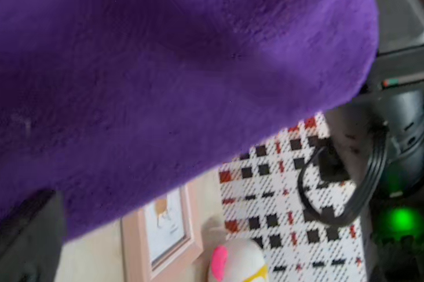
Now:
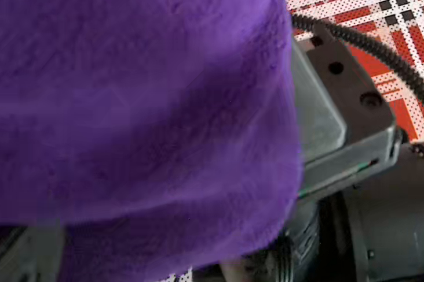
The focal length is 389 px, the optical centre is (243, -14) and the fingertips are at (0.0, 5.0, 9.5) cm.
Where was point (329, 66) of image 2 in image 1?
out of view
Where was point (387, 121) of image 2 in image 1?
out of view
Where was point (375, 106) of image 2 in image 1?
out of view
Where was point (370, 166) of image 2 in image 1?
out of view
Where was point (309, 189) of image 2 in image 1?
[398, 79]
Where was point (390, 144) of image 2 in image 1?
out of view
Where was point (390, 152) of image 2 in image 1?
out of view
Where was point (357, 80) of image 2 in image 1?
out of view
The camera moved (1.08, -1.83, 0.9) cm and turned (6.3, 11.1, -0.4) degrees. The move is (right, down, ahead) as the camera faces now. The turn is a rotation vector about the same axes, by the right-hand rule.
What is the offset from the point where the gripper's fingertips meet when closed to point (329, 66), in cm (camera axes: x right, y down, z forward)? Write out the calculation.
In image 1: out of view, so can't triangulate
Estimated depth ≈ 16.1 cm
Right of the camera ≈ 3.6 cm
Down from the camera ≈ 3.1 cm
Offset = (right, down, depth) − fingertips = (3.6, 3.1, 16.1) − (0.0, 5.0, 9.5) = (3.6, -1.9, 6.6) cm
Between the fingers? no
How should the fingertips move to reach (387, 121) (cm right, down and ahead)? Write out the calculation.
In image 1: out of view, so can't triangulate
Estimated depth ≈ 13.3 cm
Right of the camera ≈ 4.9 cm
Down from the camera ≈ 4.3 cm
Offset = (right, down, depth) − fingertips = (4.9, 4.3, 13.3) − (0.0, 5.0, 9.5) = (4.9, -0.7, 3.8) cm
Between the fingers? no
